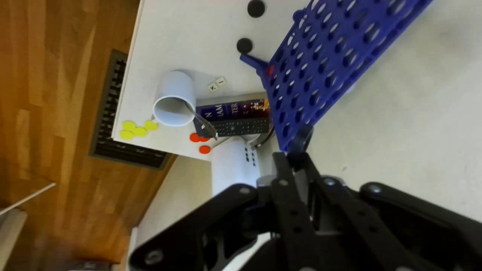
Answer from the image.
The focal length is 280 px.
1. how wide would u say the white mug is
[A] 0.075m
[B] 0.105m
A
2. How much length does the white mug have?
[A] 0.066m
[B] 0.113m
B
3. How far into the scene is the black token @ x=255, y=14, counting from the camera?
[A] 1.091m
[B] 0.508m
B
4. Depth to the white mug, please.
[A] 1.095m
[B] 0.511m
B
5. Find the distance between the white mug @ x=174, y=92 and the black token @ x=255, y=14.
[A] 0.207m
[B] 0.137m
A
